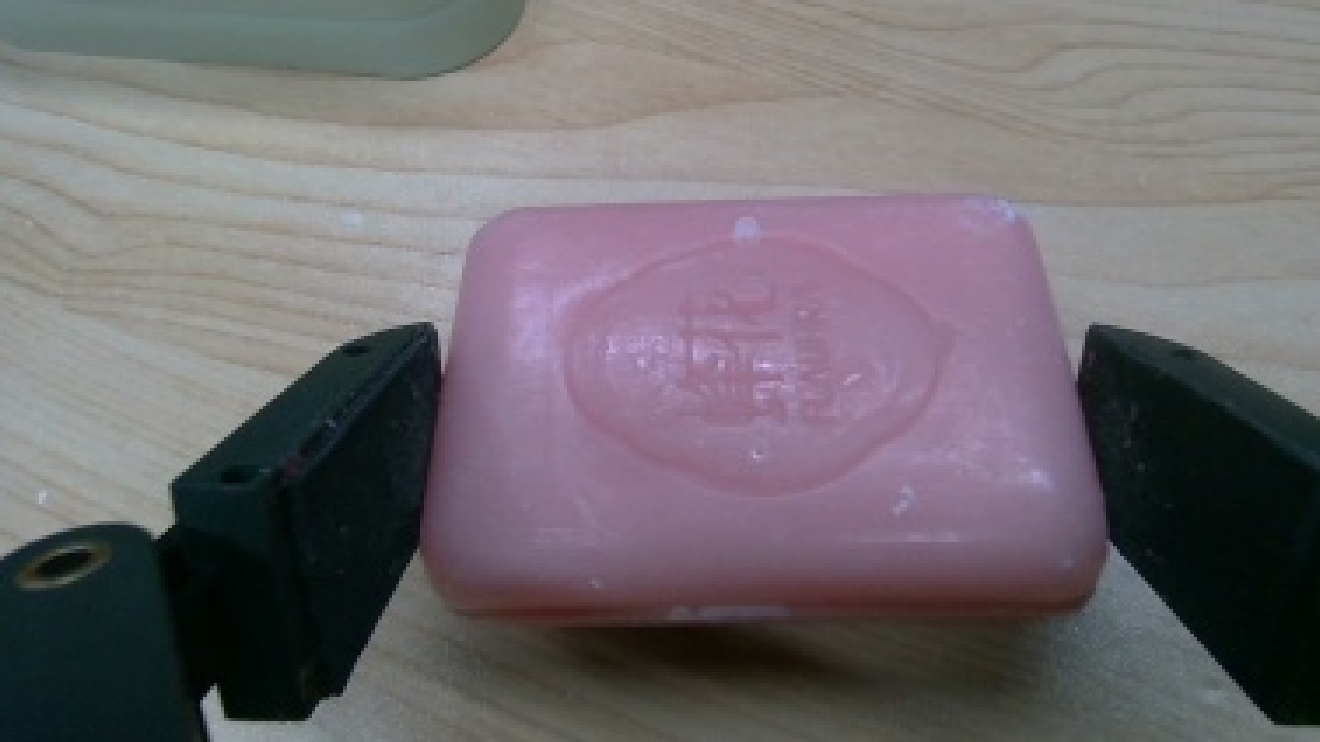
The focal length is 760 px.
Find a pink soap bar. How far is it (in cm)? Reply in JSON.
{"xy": [761, 432], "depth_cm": 7.7}
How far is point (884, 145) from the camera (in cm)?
14.0
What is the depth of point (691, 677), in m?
0.100
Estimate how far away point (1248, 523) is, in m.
0.068
